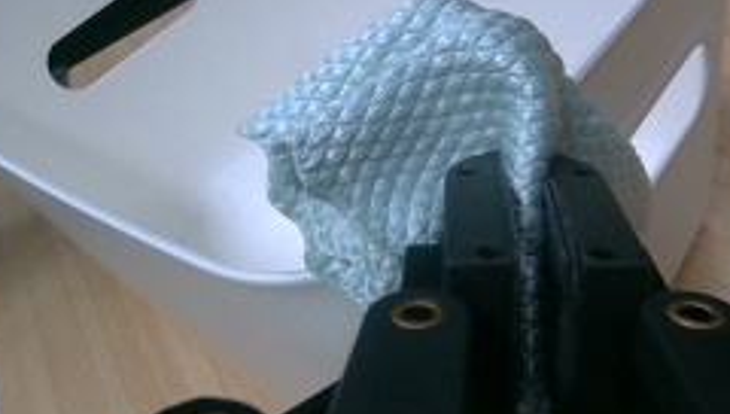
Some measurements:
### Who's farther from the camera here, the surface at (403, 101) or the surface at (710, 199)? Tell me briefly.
The surface at (710, 199), it's more distant.

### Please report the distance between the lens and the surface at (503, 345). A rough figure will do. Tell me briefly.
Around 8 centimetres.

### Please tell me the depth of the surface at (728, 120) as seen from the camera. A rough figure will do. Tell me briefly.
The depth is 28 centimetres.

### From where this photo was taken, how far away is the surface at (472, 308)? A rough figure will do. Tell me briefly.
The surface at (472, 308) sits about 8 centimetres away.

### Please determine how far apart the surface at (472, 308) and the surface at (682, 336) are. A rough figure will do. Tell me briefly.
Best guess: 2 centimetres.

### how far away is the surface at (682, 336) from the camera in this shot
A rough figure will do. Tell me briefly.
The camera is 6 centimetres from the surface at (682, 336).

